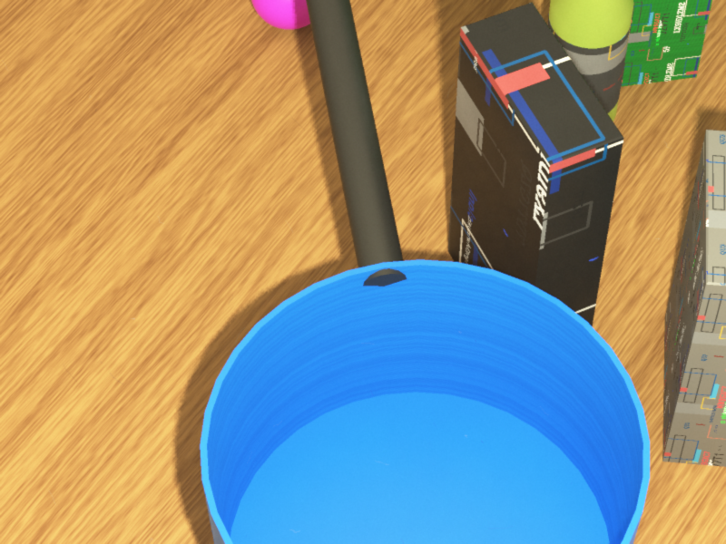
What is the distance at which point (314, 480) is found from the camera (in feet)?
3.35

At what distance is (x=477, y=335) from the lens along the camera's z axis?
1.00 meters

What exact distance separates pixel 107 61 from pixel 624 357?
351 mm

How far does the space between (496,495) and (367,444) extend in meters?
0.07

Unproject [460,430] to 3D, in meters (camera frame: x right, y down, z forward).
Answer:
(0.050, 0.081, 1.036)

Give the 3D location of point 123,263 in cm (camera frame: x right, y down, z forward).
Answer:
(-12.9, -0.5, 110.0)

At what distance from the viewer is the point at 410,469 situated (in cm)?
102.4

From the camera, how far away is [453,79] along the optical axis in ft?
3.85

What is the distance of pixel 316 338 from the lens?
984mm

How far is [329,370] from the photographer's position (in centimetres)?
101.2

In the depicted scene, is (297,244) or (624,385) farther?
(297,244)

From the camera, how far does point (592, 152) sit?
0.91 meters

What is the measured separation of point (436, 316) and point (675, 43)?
0.26 meters

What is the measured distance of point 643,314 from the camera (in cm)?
108.1

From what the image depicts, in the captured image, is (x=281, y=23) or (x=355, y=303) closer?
(x=355, y=303)

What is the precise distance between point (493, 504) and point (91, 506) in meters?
0.20

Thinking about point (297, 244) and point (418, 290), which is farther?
point (297, 244)

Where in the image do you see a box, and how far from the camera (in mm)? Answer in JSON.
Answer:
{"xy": [531, 160], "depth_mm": 928}
